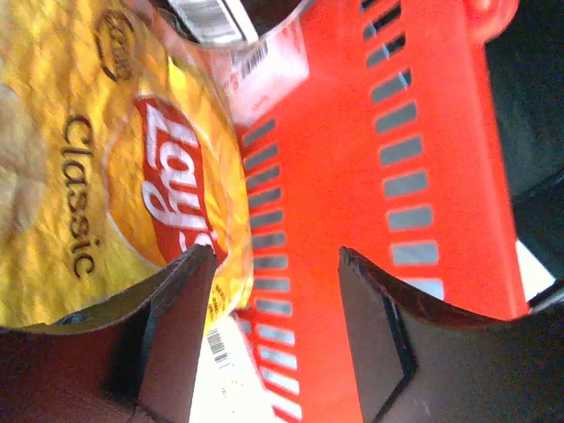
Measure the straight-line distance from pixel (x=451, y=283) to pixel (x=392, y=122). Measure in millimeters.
83 millimeters
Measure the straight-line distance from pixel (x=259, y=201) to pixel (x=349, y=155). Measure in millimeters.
93 millimeters
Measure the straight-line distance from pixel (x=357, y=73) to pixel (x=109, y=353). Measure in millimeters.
179 millimeters
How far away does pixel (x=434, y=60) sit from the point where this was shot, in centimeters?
15.4 centimeters
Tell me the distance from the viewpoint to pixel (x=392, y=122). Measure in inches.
6.9 inches
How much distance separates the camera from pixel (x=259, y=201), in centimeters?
27.1 centimeters
